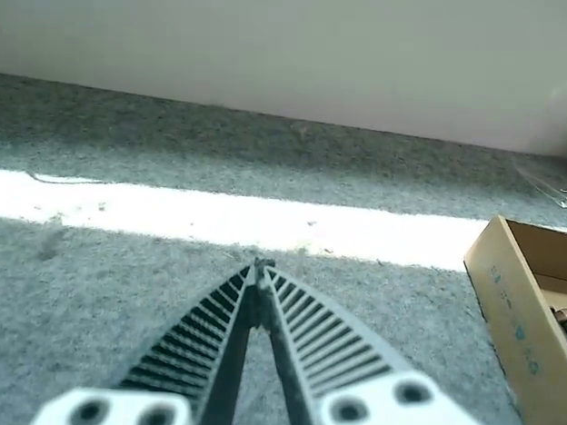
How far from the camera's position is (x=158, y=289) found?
9.98 inches

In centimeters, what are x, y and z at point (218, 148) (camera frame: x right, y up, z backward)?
(-6.1, 6.0, -38.6)

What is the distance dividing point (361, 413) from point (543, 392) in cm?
21.6

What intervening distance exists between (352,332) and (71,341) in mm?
181

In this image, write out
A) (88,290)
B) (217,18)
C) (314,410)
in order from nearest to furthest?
1. (314,410)
2. (88,290)
3. (217,18)

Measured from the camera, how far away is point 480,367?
0.873ft

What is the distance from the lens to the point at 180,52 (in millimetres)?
404

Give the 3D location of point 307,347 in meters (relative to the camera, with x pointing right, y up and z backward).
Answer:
(0.006, -0.031, -0.095)

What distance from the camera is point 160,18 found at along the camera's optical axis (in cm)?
38.2

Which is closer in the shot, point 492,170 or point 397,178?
point 397,178

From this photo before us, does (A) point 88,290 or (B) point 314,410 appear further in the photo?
(A) point 88,290

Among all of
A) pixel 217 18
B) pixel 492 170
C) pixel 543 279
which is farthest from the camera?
pixel 492 170

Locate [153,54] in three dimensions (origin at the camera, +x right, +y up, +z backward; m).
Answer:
(-0.128, 0.155, -0.402)

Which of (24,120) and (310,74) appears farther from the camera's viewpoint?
(310,74)

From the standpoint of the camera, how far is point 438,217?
1.258ft

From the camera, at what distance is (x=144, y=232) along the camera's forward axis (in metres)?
0.286

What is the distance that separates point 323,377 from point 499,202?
0.411 metres

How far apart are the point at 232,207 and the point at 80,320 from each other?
13.8cm

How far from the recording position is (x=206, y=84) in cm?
42.9

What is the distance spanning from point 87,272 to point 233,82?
0.259m

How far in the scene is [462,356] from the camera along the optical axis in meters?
0.269

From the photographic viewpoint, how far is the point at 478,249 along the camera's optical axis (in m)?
0.325

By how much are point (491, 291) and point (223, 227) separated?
0.656ft
